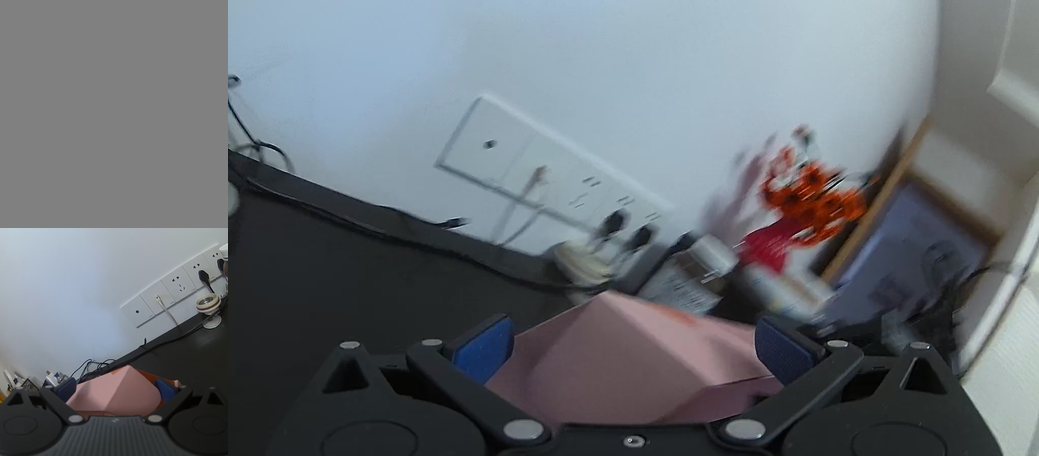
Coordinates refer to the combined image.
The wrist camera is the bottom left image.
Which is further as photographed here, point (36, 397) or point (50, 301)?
point (50, 301)

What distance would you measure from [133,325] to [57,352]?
0.440 metres

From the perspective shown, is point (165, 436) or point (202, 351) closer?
point (165, 436)

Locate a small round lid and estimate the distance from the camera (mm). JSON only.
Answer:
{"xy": [207, 304], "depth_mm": 292}

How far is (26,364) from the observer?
0.870 metres

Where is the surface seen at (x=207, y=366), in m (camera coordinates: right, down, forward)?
(0.189, 0.047, 0.219)

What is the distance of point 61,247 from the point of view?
0.375m

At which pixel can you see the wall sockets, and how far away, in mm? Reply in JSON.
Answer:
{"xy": [177, 296], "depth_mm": 371}

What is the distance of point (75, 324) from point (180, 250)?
0.482m

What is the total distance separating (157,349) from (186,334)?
103 millimetres

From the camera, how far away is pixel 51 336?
62.5cm

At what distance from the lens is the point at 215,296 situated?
29.6 centimetres

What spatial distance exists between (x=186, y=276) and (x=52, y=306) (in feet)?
1.736

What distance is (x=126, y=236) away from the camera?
315mm

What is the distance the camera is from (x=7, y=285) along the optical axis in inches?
20.38

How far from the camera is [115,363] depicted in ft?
1.777

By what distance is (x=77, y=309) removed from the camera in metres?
0.507

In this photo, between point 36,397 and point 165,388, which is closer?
point 36,397

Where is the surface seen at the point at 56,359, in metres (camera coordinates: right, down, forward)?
(-0.332, 0.102, 0.717)
